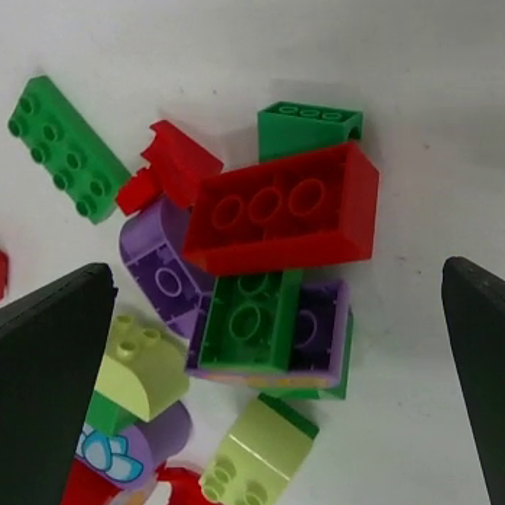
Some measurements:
Q1. Which way across the photo must the purple brick at (x=175, y=287) be dragged so that it reaches the green brick at (x=60, y=139)? Pick right or left.
[A] left
[B] right
A1. [A]

Q2. In this photo, with respect to the green brick at (x=60, y=139), does the yellow-green brick at (x=266, y=446) appear left or right?
[A] right
[B] left
A2. [A]

Q3. In the displayed image, does the green brick at (x=60, y=139) lie down or up relative to the yellow-green brick at (x=266, y=446)?
[A] up
[B] down
A3. [A]

